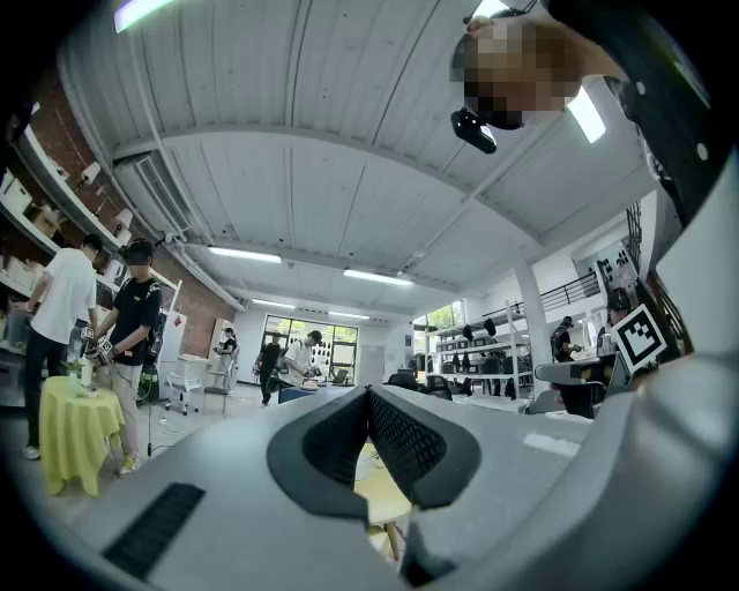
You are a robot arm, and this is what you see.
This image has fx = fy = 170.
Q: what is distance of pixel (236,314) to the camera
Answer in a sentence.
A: I'd say 17.1 feet.
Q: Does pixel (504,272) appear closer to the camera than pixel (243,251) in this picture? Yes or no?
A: No.
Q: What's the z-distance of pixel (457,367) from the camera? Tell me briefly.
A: Estimated at 9.8 feet.
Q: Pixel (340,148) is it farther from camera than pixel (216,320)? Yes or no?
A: No.
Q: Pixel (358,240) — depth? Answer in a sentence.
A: It's 8.6 feet away.
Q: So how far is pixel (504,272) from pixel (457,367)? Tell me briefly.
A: Best guess: 6.4 feet.
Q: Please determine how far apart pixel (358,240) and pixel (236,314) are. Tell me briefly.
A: Looks like 17.8 feet.
